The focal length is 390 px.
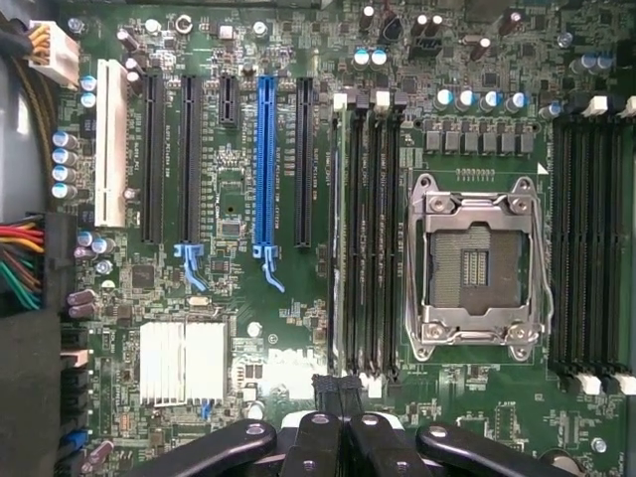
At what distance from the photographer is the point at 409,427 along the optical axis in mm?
218

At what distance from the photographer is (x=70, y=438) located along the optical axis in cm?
20.5

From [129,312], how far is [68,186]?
0.075 m

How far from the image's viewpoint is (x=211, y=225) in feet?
0.704

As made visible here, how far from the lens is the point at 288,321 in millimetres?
215

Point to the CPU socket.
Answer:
(477,262)

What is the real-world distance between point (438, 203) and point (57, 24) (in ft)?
0.755

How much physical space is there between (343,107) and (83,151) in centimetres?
14.2

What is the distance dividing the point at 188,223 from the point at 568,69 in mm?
228

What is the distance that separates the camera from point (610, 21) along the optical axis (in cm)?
21.9

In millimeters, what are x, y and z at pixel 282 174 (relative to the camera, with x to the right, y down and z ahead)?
(-19, -38, 215)

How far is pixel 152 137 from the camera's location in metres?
0.206

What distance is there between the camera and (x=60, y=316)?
21.0 cm

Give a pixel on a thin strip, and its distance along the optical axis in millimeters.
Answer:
(335, 229), 214 millimeters

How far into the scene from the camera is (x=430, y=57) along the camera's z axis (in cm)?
21.7

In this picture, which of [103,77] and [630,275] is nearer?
[103,77]

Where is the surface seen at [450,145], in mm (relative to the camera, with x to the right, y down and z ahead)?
(72, -53, 211)
